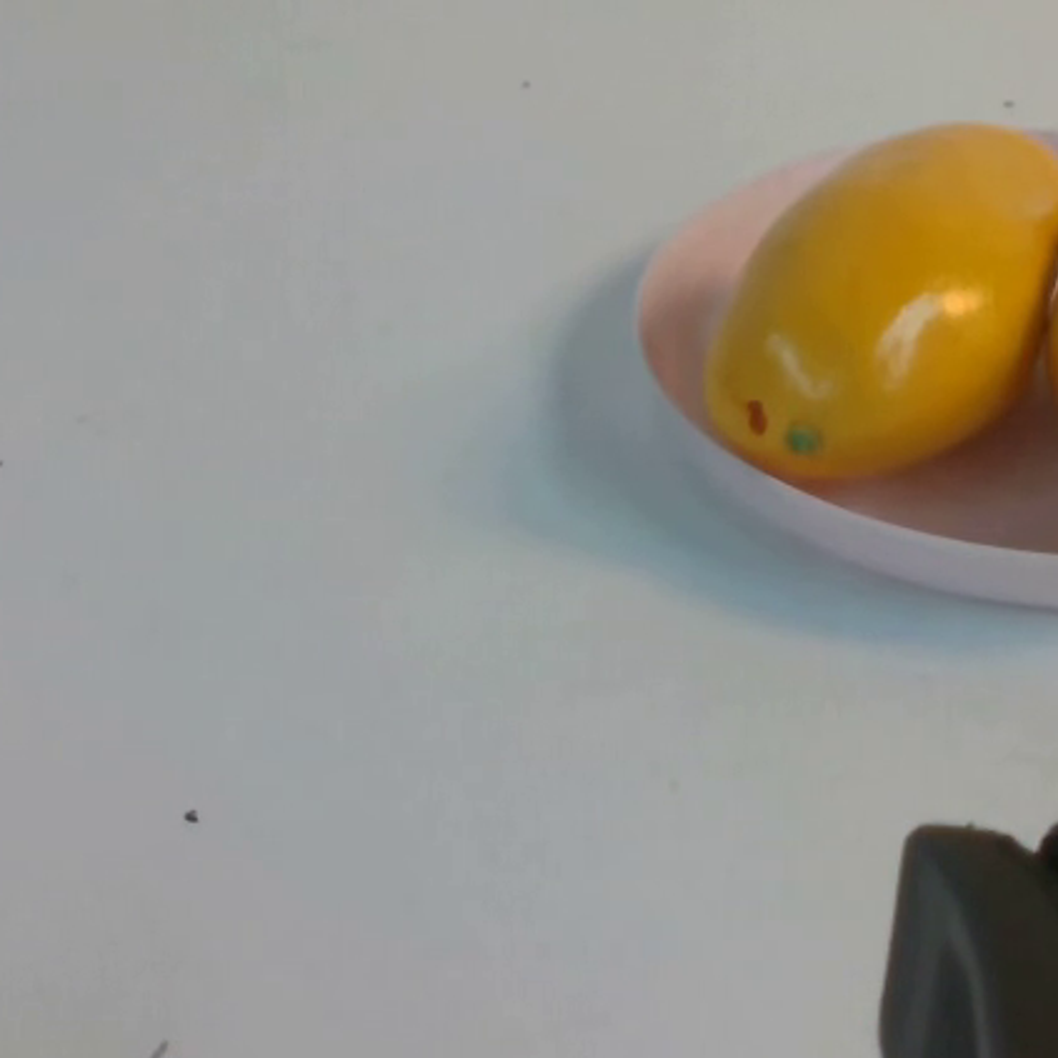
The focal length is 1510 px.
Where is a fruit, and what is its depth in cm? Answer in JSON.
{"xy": [879, 336], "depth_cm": 29.8}
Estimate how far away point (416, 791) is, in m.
0.289
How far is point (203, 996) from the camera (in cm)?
26.1
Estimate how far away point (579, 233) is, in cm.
44.1
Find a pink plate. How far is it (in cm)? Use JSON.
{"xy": [1011, 518], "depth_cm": 32.1}
